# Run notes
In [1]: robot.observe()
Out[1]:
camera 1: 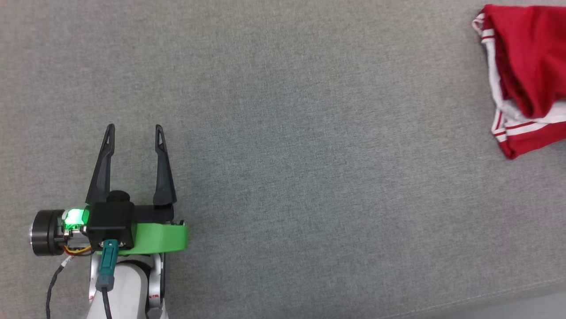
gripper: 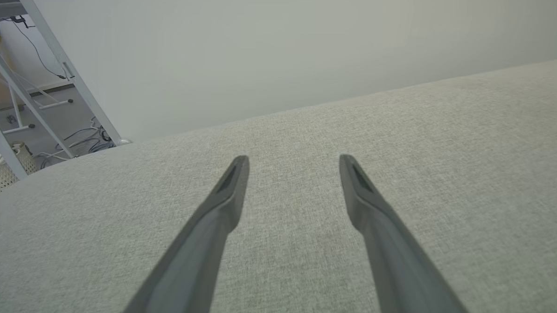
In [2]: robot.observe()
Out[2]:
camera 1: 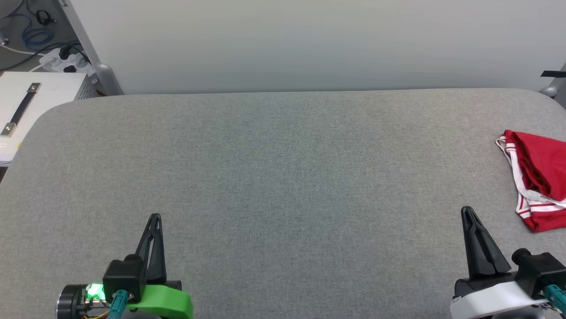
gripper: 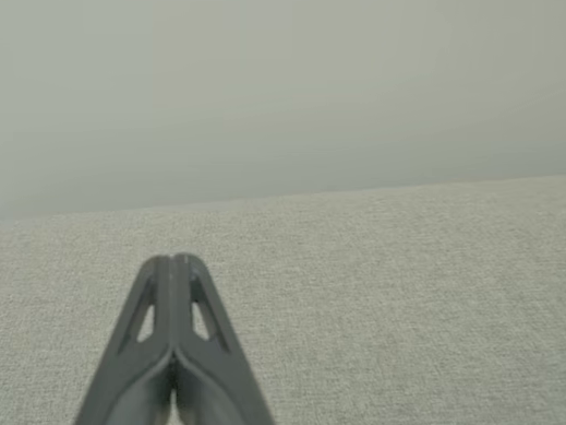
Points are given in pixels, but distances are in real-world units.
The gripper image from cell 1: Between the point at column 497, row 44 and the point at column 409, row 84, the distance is 20.7 centimetres.
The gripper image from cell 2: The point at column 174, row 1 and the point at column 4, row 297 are 41.4 centimetres apart.
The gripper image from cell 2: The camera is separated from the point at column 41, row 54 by 62.9 centimetres.
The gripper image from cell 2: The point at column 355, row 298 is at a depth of 34.4 centimetres.
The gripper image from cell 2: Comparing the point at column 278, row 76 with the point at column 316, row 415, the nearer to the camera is the point at column 316, row 415.
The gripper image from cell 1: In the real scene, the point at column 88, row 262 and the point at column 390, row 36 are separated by 58.7 centimetres, point to point.
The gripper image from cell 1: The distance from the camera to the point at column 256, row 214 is 17.3 centimetres.
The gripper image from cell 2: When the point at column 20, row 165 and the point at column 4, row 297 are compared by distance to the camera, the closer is the point at column 4, row 297.
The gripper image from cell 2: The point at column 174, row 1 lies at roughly 61.5 centimetres from the camera.
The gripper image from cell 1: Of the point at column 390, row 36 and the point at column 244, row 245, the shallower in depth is the point at column 244, row 245.
